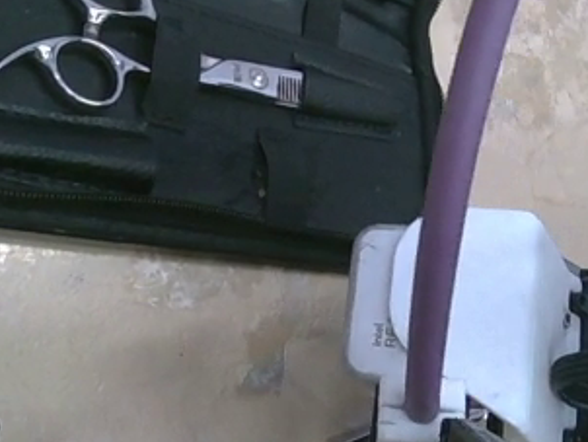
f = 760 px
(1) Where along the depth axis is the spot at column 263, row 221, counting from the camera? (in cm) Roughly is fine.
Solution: The distance between the lens and the spot at column 263, row 221 is 27 centimetres.
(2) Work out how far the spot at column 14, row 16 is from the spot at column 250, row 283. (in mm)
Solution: The real-world distance between the spot at column 14, row 16 and the spot at column 250, row 283 is approximately 118 millimetres.
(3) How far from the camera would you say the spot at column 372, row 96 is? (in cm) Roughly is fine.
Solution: The camera is separated from the spot at column 372, row 96 by 32 centimetres.
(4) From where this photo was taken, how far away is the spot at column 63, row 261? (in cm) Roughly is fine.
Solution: The spot at column 63, row 261 is at a depth of 24 centimetres.
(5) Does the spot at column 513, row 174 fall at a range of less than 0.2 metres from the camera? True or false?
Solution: False.
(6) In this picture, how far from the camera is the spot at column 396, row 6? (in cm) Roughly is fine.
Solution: The z-distance from the camera to the spot at column 396, row 6 is 35 centimetres.
